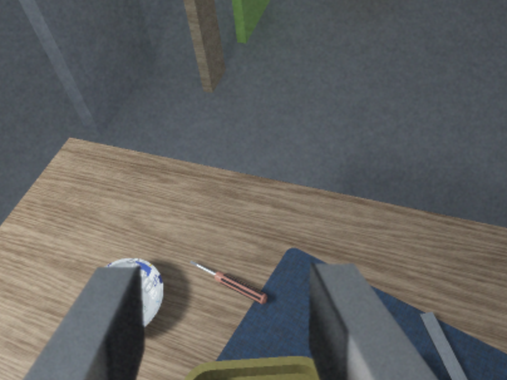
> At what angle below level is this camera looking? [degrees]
53
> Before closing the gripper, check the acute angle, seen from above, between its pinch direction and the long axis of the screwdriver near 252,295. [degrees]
32
